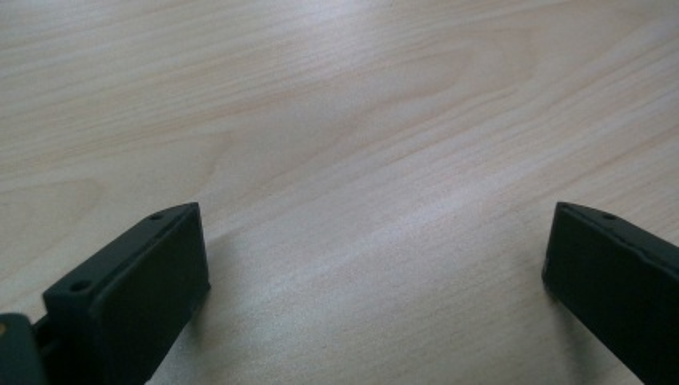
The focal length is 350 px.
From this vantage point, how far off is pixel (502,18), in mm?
154mm
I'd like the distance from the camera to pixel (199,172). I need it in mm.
117mm
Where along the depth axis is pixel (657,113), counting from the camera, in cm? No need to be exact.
13cm
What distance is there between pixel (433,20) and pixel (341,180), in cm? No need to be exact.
9cm
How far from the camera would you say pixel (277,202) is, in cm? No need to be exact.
11cm
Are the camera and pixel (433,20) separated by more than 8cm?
yep
